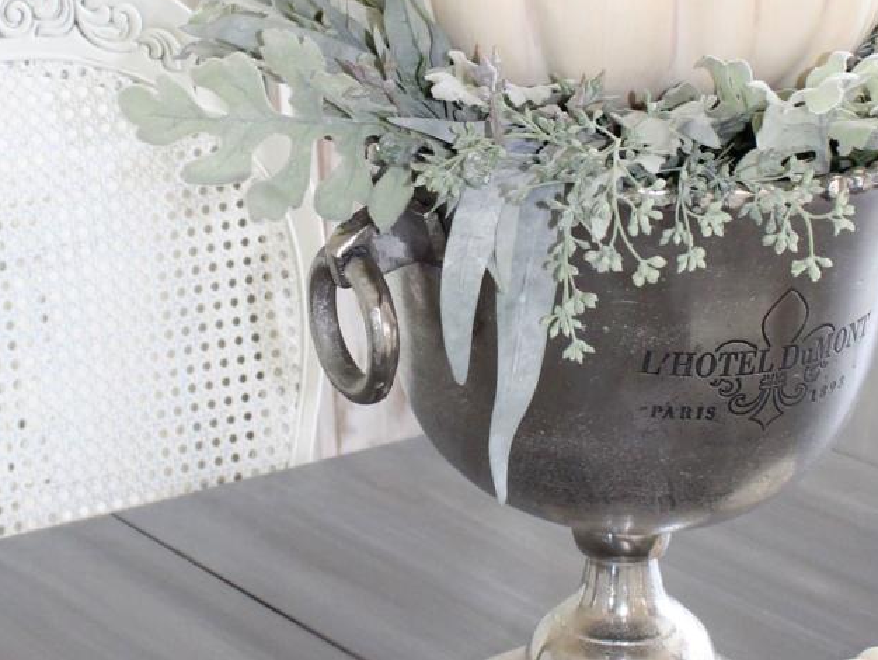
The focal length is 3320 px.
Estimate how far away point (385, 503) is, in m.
1.941
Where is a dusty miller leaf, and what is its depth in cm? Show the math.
Position in the image: (521, 330)
Edge pixels: (497, 496), (546, 190)
Size in the image = sqrt((546 - 497)^2 + (496 - 190)^2) = 310 px
True size ≈ 13.8 cm
Depth = focal length * true size / size in the image = 3320 * 13.8 / 310 = 147.8 cm
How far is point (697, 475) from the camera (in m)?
1.554
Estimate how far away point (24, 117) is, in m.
2.147
